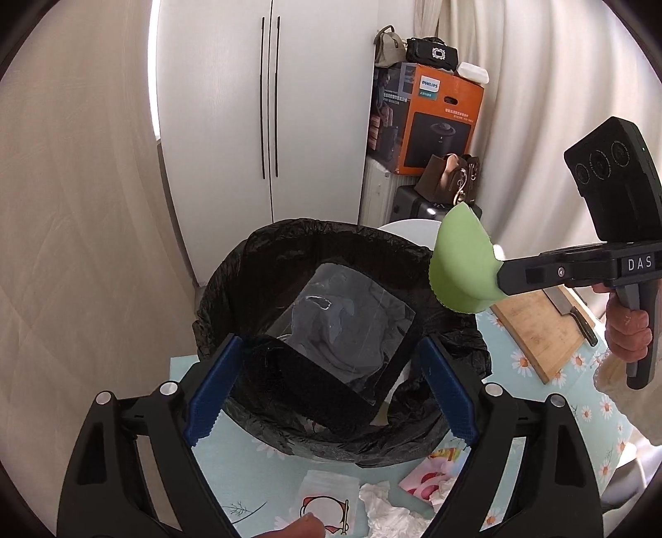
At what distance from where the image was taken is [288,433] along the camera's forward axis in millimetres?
121

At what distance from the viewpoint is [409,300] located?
0.982ft

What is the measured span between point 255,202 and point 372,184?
614 millimetres

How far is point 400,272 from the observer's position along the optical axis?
295mm

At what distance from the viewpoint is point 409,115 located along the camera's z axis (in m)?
0.877

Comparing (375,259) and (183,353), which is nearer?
(375,259)

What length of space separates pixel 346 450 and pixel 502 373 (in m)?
0.365

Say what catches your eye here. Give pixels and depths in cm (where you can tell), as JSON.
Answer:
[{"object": "daisy tablecloth", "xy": [579, 406]}, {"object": "black-lined trash bin", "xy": [232, 290], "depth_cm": 23.7}]

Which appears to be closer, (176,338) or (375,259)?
(375,259)

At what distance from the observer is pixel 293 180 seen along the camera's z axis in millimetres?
1204

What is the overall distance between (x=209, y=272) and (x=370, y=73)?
4.545ft

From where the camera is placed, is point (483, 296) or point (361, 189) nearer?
point (483, 296)

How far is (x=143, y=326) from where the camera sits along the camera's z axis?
22.96 inches

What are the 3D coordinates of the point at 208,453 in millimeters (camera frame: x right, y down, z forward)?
(-153, 233, 231)

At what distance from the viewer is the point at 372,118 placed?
113.4 centimetres

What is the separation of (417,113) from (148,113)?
1099mm

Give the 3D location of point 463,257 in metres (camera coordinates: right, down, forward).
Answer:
(0.076, -0.007, 0.132)

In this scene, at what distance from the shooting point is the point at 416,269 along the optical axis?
0.276 m
